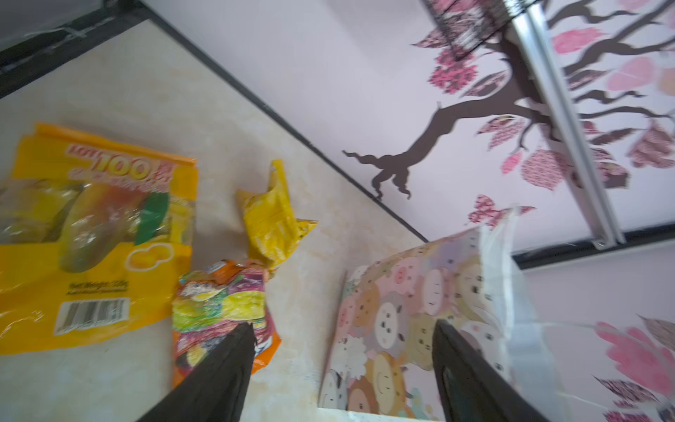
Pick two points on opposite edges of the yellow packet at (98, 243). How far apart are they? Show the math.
Real span ≈ 17.7 cm
Opposite edges: (98, 137), (98, 341)
Apparent span = 341 - 137 = 204 px
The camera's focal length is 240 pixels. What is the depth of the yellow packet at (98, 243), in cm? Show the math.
Distance from the camera = focal length * real span / apparent span = 240 * 17.7 / 204 = 20.8 cm
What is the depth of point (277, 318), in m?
0.349
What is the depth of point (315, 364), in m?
0.363
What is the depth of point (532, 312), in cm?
33.4
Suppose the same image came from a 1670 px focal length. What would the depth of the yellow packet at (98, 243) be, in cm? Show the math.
Distance from the camera = focal length * real span / apparent span = 1670 * 17.7 / 204 = 144.9 cm
